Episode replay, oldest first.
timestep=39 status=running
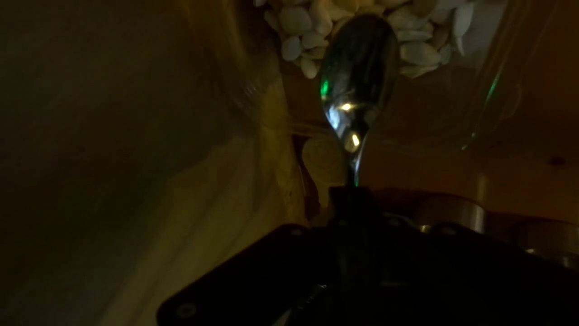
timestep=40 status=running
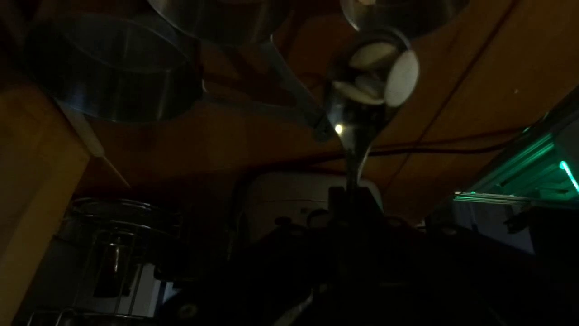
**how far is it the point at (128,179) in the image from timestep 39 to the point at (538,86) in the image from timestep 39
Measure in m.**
0.227 metres

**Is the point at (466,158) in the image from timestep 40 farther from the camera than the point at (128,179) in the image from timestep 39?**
yes

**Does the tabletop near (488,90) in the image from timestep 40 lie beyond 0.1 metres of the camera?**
yes

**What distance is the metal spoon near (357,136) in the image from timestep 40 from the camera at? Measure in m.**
0.141 metres

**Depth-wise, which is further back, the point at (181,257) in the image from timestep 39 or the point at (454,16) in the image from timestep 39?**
the point at (181,257) in the image from timestep 39

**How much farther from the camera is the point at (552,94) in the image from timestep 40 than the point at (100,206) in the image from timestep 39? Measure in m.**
0.092 metres

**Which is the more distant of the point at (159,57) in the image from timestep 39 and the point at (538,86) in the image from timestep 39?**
the point at (538,86) in the image from timestep 39

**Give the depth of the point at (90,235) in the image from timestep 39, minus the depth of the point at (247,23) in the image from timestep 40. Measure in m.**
-0.029 metres

